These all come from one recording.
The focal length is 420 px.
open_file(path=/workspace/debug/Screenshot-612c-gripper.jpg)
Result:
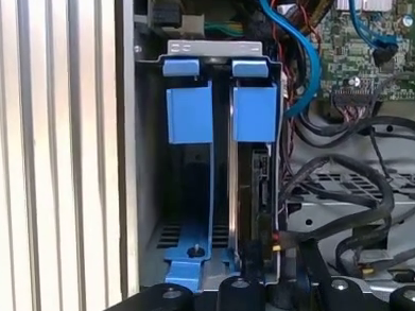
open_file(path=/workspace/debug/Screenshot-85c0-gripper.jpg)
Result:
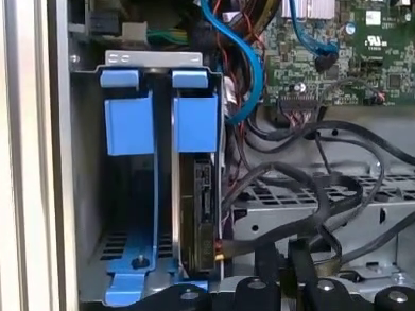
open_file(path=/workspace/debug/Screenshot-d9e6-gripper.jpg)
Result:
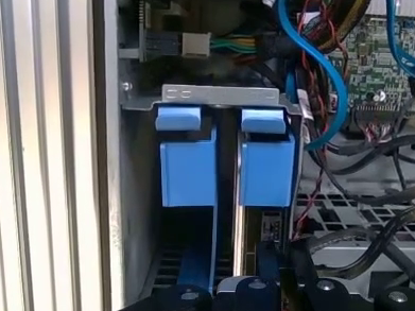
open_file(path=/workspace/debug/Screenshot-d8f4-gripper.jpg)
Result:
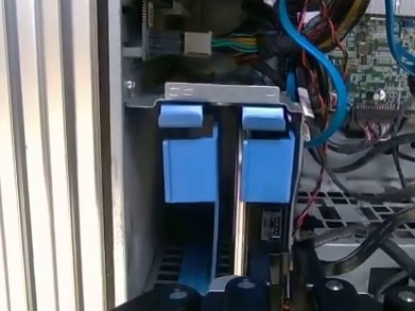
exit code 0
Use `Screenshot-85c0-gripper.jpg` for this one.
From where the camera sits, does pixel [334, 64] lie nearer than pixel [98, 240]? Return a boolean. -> false
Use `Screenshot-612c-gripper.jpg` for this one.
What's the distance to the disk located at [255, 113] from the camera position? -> 0.198 metres
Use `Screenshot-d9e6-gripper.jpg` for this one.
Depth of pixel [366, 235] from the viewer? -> 0.249 metres
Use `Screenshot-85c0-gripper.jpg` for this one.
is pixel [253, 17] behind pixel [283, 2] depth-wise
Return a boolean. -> false
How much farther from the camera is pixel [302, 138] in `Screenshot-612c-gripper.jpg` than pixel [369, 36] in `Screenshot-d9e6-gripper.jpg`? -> 0.066 metres
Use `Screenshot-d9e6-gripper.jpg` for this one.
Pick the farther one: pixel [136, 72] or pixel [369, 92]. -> pixel [369, 92]
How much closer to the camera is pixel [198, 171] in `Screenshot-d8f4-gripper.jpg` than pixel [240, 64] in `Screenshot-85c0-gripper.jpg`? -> 0.104 metres
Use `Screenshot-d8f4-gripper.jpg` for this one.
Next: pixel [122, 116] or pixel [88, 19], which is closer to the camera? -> pixel [122, 116]
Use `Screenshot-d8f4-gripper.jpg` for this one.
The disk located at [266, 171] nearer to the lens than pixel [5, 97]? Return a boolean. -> true
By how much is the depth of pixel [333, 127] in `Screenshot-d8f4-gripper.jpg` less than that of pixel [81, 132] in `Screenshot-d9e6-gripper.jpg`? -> 0.117 metres
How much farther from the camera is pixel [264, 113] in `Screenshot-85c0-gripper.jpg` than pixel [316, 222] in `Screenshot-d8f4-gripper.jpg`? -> 0.081 metres
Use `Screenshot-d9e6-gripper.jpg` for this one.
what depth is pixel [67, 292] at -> 0.350 metres
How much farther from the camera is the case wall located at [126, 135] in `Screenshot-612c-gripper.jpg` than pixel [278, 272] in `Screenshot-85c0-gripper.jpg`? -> 0.045 metres
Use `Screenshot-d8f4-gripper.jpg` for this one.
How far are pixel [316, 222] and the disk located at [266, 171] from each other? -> 0.115 metres
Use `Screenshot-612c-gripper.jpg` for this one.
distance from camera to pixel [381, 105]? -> 0.343 metres
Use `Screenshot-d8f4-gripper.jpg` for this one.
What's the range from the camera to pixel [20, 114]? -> 0.320 metres
